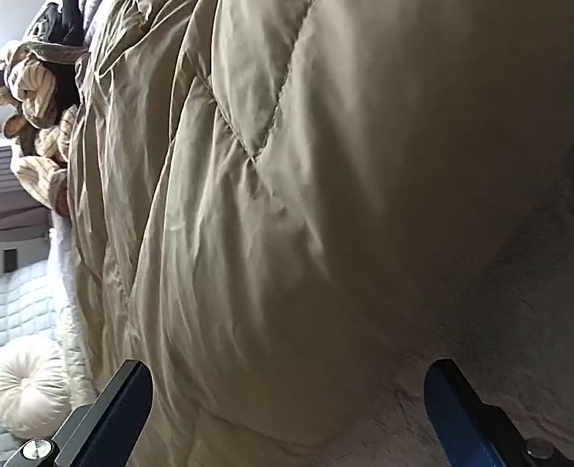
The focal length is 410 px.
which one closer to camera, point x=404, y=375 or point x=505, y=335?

point x=505, y=335

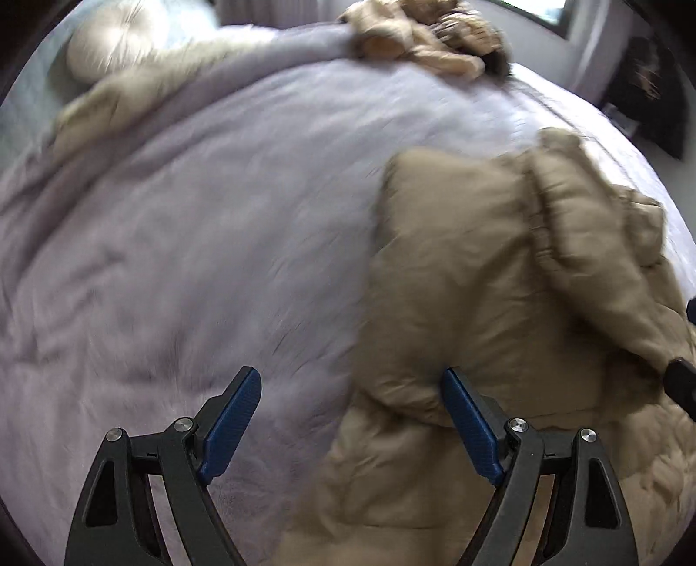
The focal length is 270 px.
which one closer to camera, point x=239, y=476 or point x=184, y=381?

point x=239, y=476

